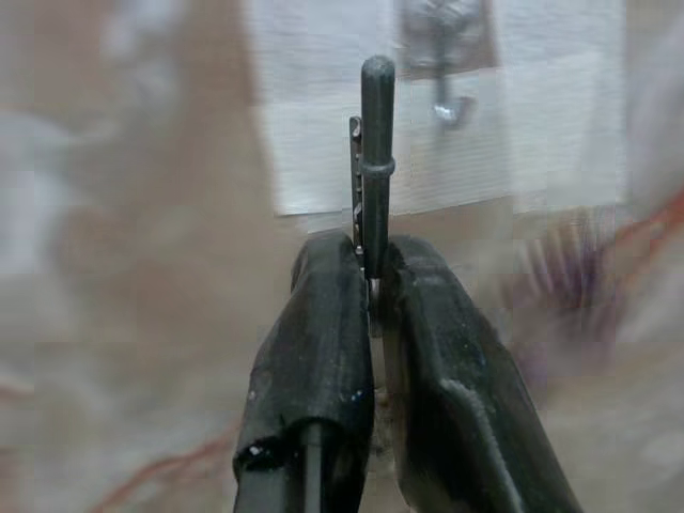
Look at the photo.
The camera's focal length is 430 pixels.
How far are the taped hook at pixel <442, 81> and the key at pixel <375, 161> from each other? 0.027 m.
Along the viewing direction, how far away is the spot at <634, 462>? 0.161 m.
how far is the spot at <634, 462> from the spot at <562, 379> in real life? 0.057 m.
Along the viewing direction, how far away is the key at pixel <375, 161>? 0.089 m.
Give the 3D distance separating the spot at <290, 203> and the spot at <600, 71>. 0.084 m.
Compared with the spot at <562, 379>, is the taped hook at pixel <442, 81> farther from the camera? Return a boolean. False
